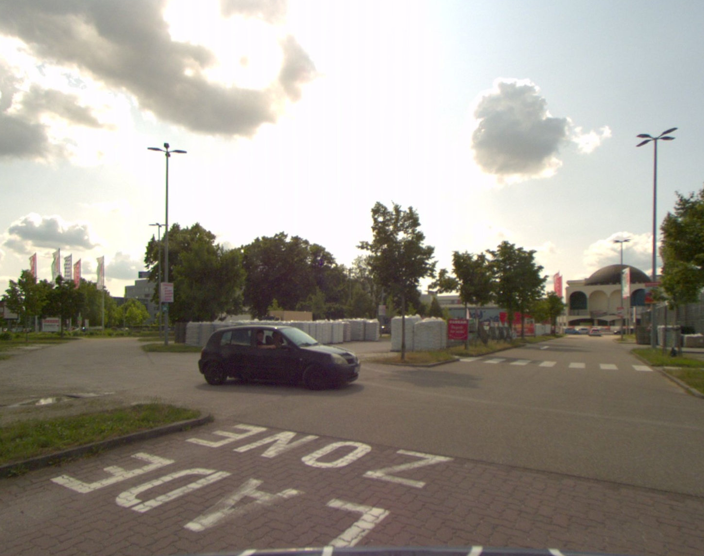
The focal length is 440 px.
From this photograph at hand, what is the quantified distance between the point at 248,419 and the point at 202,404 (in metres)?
1.72

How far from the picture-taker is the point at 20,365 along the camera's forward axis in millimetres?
16474

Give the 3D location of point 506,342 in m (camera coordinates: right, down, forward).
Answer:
(11.02, 4.77, 32.05)

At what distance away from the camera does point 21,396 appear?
8.92 metres

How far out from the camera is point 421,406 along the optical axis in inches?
330

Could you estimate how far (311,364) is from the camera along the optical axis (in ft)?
29.6

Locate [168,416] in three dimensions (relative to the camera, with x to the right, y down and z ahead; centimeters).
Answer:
(-284, 213, 641)

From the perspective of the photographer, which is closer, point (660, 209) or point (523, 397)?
point (523, 397)

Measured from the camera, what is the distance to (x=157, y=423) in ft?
20.2

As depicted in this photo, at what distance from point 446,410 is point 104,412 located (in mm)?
5969

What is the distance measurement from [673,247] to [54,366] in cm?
2065

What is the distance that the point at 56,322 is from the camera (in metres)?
62.1

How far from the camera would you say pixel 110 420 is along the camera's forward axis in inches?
243

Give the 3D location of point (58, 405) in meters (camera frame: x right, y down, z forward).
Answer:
(-5.78, 2.49, 8.12)

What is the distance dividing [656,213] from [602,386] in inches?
751

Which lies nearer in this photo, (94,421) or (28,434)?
(28,434)

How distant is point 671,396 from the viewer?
1052 cm

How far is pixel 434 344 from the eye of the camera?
22167mm

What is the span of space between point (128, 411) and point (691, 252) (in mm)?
13579

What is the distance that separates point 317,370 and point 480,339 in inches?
781

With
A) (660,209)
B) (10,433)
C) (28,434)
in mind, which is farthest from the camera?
(660,209)

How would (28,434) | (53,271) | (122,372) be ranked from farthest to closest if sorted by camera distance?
1. (53,271)
2. (122,372)
3. (28,434)

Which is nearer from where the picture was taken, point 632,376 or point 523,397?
point 523,397
